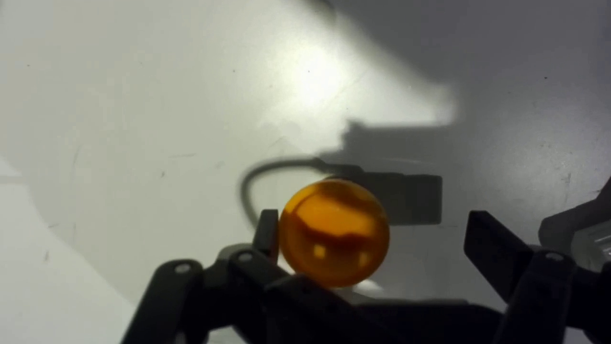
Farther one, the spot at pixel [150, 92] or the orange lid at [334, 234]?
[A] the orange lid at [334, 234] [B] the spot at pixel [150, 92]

B

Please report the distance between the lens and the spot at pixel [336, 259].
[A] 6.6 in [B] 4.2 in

A

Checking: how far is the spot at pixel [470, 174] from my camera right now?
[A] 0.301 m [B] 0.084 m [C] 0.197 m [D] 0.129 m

C

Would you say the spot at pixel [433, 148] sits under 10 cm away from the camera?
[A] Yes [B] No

B

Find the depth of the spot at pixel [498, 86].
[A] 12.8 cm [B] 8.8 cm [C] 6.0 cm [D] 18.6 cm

D

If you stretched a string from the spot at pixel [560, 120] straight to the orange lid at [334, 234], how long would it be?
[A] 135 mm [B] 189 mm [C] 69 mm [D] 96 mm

A

